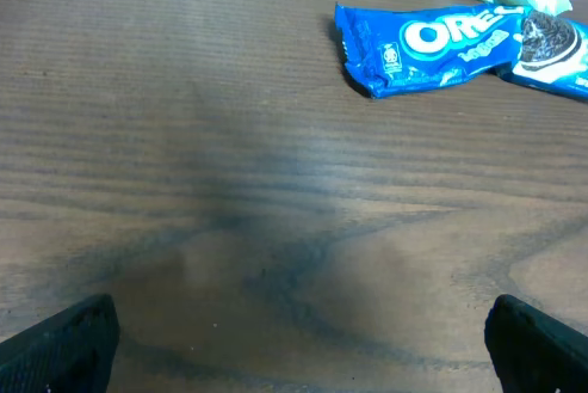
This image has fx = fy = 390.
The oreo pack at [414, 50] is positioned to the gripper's right.
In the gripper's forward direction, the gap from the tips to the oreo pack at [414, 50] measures 155 millimeters.
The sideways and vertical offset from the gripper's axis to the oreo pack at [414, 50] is 65 millimeters to the right and 41 millimeters up.
